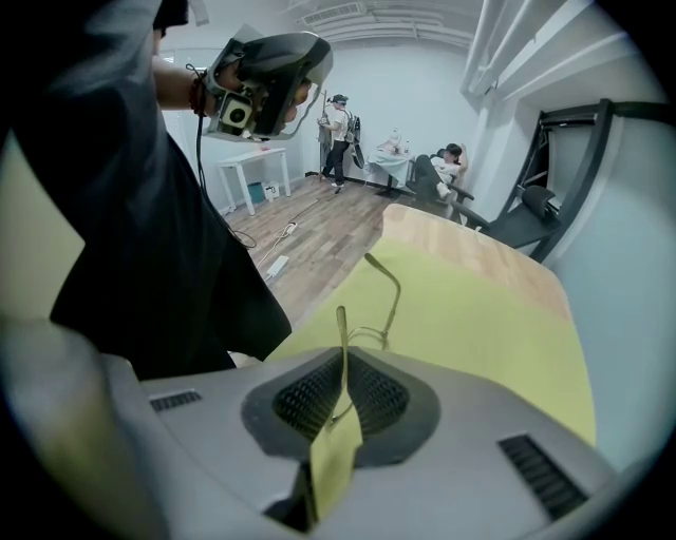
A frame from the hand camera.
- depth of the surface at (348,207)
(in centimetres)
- 211.9 cm
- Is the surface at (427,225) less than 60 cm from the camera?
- yes
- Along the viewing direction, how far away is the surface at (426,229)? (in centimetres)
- 42.9 cm
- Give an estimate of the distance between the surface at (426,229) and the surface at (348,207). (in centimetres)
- 184.6 cm
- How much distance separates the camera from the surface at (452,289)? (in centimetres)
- 27.6 cm
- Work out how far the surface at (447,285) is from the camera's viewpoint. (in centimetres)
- 28.4 cm
